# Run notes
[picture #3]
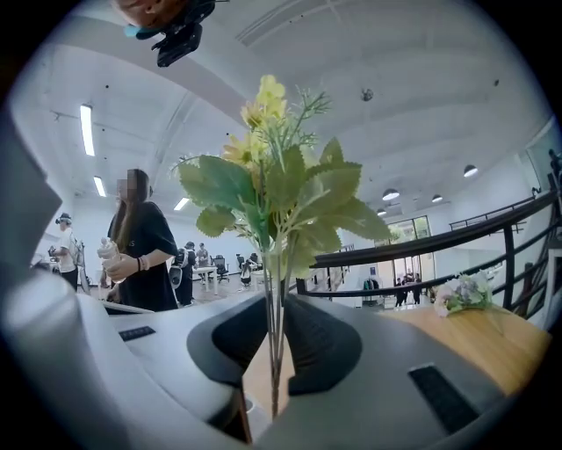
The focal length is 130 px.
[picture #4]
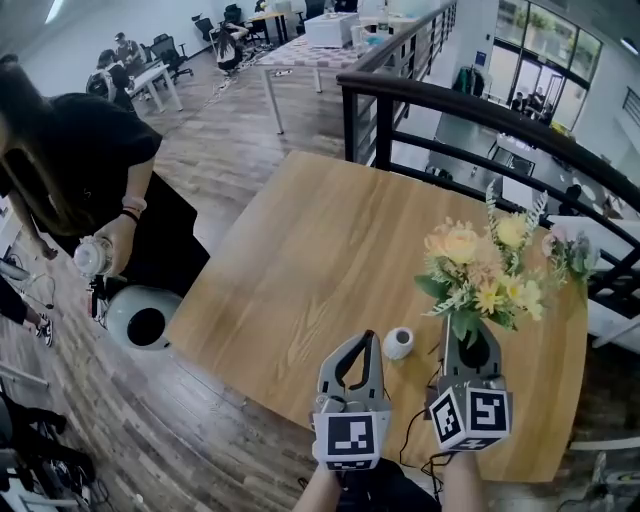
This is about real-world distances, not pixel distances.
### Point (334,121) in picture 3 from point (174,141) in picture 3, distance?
approximately 10.5 ft

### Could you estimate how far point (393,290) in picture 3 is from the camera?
approximately 1.7 ft

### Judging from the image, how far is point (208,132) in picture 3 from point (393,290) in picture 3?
approximately 11.0 ft

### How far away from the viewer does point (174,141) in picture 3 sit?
approximately 6.3 ft

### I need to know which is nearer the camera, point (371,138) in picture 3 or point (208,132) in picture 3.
point (208,132) in picture 3

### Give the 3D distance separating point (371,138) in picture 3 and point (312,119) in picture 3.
approximately 5.4 ft

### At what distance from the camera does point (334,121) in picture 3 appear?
approximately 7.2 ft

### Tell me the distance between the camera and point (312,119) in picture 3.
approximately 7.1 ft

